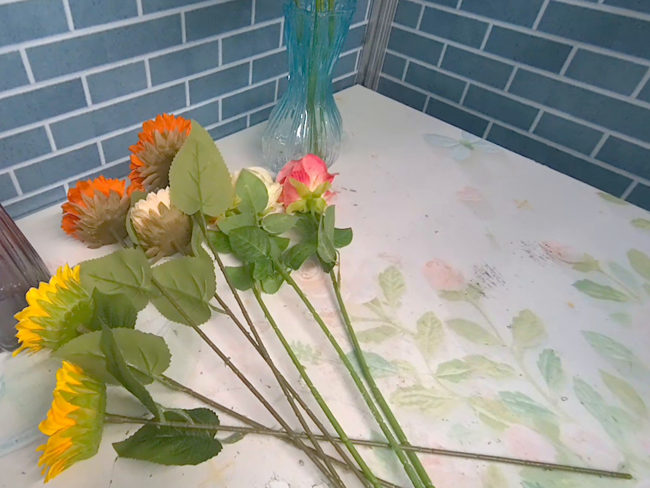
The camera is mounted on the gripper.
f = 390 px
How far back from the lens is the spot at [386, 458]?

About 12.9 inches.

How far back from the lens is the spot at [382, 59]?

About 33.7 inches.

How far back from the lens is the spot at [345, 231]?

About 20.5 inches.

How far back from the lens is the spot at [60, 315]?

About 11.6 inches.

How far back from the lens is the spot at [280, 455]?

About 12.1 inches.

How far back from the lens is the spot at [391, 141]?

About 28.3 inches.

